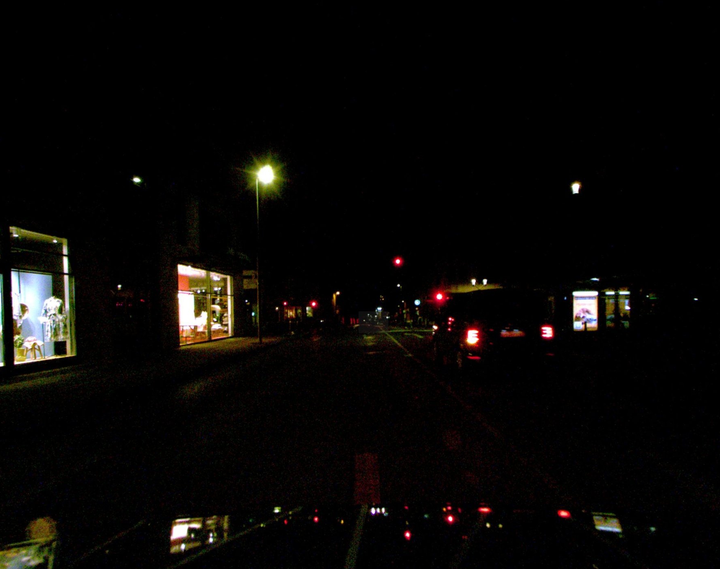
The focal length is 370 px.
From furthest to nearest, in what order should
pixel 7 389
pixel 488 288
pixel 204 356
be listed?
pixel 488 288 → pixel 204 356 → pixel 7 389

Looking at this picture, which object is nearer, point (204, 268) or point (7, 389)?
point (7, 389)

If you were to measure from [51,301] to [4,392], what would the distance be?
177 inches

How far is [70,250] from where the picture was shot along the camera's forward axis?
34.3 ft

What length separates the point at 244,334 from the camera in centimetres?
2293

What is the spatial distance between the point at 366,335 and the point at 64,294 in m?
17.2

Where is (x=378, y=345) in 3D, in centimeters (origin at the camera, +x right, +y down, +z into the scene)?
(93, 299, 1755)

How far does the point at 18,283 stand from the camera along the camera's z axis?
972 centimetres

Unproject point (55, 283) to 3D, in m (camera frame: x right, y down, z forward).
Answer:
(-9.12, 0.02, 11.38)

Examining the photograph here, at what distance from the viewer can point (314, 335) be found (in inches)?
1082

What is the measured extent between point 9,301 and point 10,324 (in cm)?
55

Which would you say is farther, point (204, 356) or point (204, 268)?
point (204, 268)

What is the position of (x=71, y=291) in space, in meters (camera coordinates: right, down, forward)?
(-7.91, 0.23, 10.37)

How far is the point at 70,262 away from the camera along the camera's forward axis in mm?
10404

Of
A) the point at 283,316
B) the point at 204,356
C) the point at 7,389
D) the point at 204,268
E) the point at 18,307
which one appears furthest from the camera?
the point at 283,316

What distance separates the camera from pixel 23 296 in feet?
32.2

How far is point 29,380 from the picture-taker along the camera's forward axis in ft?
28.7

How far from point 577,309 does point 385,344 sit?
9318 millimetres

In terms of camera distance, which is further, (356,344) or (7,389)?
(356,344)

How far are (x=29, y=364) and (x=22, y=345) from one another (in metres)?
0.71

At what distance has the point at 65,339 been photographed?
10.2m

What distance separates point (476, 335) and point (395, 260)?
2705 centimetres

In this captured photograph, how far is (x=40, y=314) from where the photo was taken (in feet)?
33.0
